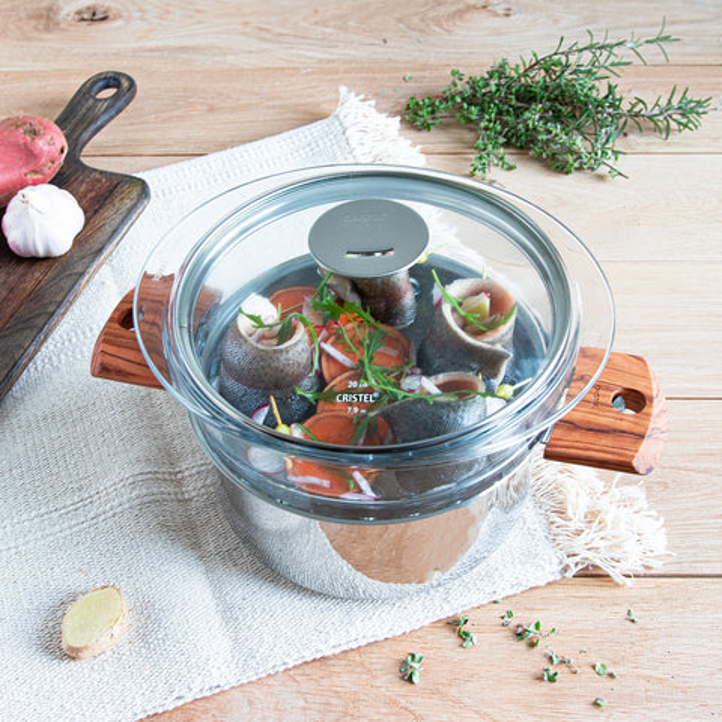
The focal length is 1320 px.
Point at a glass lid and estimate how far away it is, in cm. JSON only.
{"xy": [370, 310], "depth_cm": 69.7}
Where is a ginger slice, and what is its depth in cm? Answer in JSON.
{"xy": [94, 623], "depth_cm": 70.6}
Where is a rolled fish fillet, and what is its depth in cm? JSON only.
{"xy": [266, 367], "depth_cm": 67.2}
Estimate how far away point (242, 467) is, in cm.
67.5
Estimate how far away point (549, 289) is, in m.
0.70
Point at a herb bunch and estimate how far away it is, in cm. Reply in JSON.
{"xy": [558, 106], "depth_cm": 99.3}
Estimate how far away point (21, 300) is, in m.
0.85
